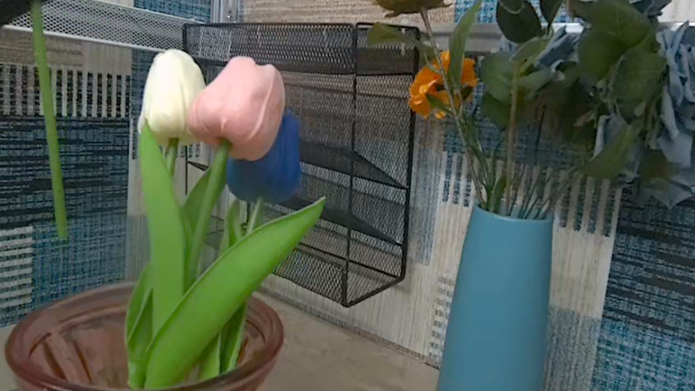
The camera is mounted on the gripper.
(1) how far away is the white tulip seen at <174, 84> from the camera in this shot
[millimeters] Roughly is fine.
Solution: 252 mm
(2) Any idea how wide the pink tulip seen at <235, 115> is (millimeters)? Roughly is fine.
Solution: 34 mm
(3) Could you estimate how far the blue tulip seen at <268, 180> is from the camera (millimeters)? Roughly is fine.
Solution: 253 mm
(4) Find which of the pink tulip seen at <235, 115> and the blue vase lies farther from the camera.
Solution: the blue vase
